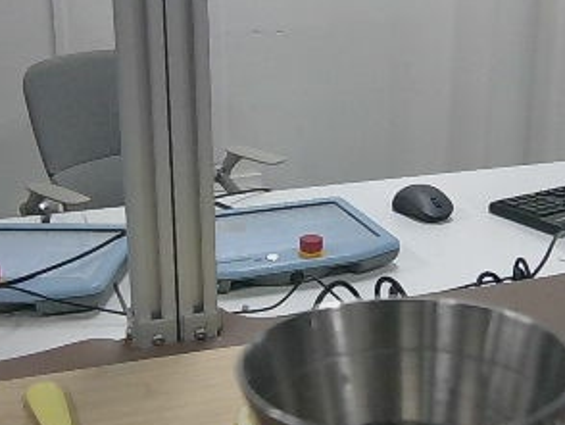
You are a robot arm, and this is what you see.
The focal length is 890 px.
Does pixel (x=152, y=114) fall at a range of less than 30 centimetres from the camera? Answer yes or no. no
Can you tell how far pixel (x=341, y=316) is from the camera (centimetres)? 15.3 centimetres
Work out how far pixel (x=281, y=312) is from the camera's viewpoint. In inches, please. 38.9 inches
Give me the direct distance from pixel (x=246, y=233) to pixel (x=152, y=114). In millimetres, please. 550 millimetres
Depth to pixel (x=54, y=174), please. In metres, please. 2.052 metres
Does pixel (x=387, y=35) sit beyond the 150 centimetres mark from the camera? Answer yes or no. yes
